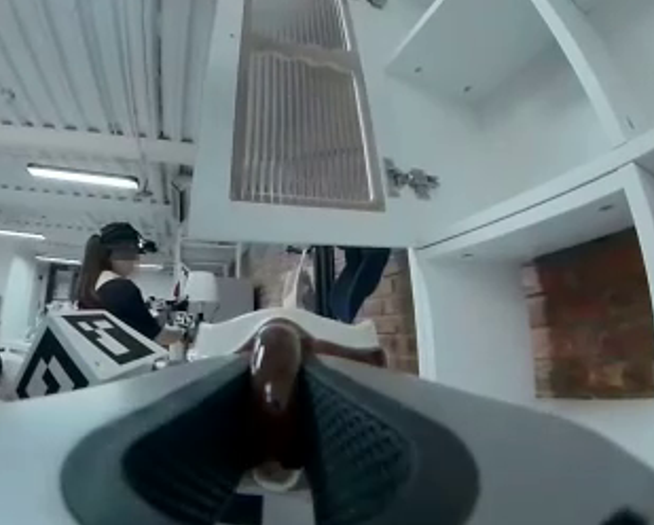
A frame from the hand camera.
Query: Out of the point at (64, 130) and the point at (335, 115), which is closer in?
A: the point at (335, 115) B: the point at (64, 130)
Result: A: the point at (335, 115)
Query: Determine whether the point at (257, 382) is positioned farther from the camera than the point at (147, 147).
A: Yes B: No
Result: B: No
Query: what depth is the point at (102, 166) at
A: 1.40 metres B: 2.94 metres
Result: B: 2.94 metres
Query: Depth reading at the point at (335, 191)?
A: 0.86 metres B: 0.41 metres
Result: B: 0.41 metres
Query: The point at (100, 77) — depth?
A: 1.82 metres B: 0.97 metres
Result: A: 1.82 metres
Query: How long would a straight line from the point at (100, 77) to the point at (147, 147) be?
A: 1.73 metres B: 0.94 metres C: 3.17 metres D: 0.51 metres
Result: B: 0.94 metres
